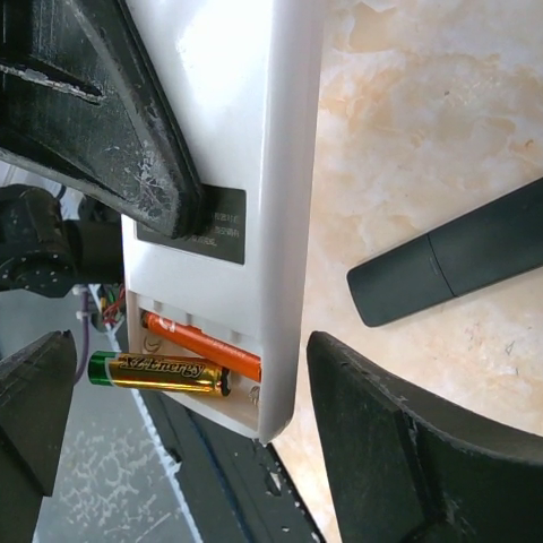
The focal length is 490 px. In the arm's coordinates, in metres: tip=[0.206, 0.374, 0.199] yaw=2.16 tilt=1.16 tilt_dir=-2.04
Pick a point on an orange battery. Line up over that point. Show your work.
Orange battery: pixel (218, 351)
Spot straight below the gripper: (187, 342)
Offset right in the picture ~ 0.021 m
Offset up in the picture ~ -0.001 m
Picture right, in the arm's axes = (cos(yaw), sin(yaw)) = (cos(2.16), sin(2.16)) = (-0.556, 0.831)
Picture up, in the arm's axes = (-sin(yaw), cos(yaw)) = (-0.831, -0.556)
Move = offset right * picture right + offset up * picture up = 0.021 * (-0.556, 0.831) + (-0.001) * (-0.831, -0.556) = (-0.011, 0.018) m
New position = tip + move = (0.206, 0.374) + (-0.011, 0.018) = (0.195, 0.392) m
Distance to move = sqrt((-0.011)**2 + 0.018**2) = 0.021 m
Lined up already (within 0.02 m)? 0.021 >= 0.02, so no
